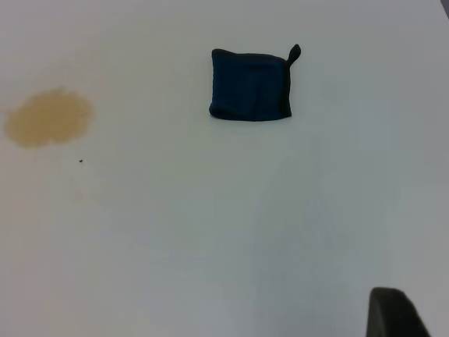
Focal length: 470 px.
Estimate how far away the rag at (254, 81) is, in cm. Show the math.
Actual size ≈ 10.6 cm
Endpoints: (212, 80), (290, 83)
Size in pixels = √((290 - 212)² + (83 - 80)²) = 78 px
Distance = focal length × actual size / size in pixels = 470 × 10.6 / 78 = 63.9 cm
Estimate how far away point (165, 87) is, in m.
0.642
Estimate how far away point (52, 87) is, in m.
0.642
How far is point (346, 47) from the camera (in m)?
0.681
